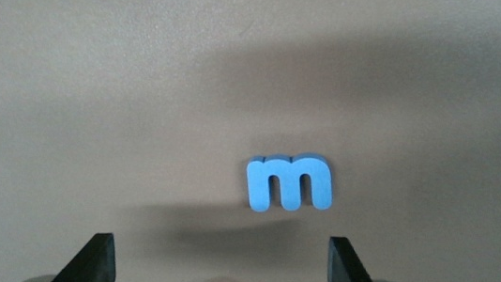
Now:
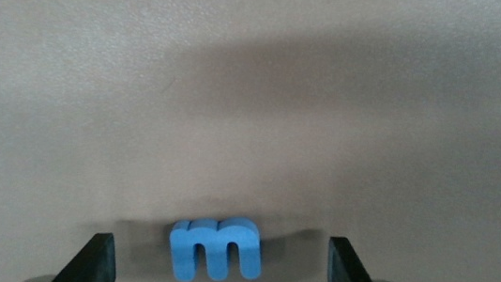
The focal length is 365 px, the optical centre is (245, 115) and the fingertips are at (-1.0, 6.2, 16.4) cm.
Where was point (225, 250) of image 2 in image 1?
[298, 181]
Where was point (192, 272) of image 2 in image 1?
[267, 202]
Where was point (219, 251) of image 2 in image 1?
[292, 182]
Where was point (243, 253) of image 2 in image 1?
[315, 184]
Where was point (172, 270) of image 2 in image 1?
[248, 202]
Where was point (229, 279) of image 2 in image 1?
[301, 209]
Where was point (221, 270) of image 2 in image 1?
[295, 200]
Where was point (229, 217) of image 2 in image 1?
[300, 153]
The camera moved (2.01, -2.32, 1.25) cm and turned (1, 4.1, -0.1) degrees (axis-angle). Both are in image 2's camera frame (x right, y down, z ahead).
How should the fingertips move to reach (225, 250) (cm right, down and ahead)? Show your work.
Match in image 1: (298, 181)
Lens distortion: small
With the camera's turn undone = (298, 181) rotated by (-1, -4.1, 0.1) degrees = (272, 187)
Shift in y = 187 - 250 = -63 px
Pixels from centre = 187 - 115 = 72 px
Depth = (focal length · move down - pixels from centre · move ahead) / shift = (365 · (-2.32) - 72 · 1.25) / (-63) = (-846.8 - 90) / (-63) = -936.8 / (-63) = 14.9 cm
Right of the camera = (x - centre x) · depth / focal length = (225 - 245) · 14.9 / 365 = -0.8 cm
Down from the camera = (y - centre y) · depth / focal length = (250 - 115) · 14.9 / 365 = 5.5 cm
Offset = (right, down, depth) - fingertips = (-0.8, 5.5, 14.9) - (-1.0, 6.2, 16.4) = (0.2, -0.7, -1.5) cm
If I closed now, would that point be between the fingertips? yes
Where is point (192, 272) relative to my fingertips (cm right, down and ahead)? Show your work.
Match in image 1: (267, 202)
Lens distortion: small
With the camera's turn undone = (267, 202) rotated by (-1, -4.1, 0.1) degrees = (241, 209)
Shift in y = 209 - 272 = -63 px
Pixels from centre = 209 - 115 = 94 px
Depth = (focal length · move down - pixels from centre · move ahead) / shift = (365 · (-2.32) - 94 · 1.25) / (-63) = (-846.8 - 117.5) / (-63) = -964.3 / (-63) = 15.3 cm
Right of the camera = (x - centre x) · depth / focal length = (192 - 245) · 15.3 / 365 = -2.2 cm
Down from the camera = (y - centre y) · depth / focal length = (272 - 115) · 15.3 / 365 = 6.6 cm
Offset = (right, down, depth) - fingertips = (-2.2, 6.6, 15.3) - (-1.0, 6.2, 16.4) = (-1.2, 0.4, -1.1) cm
If I closed now, would that point be between the fingertips? yes
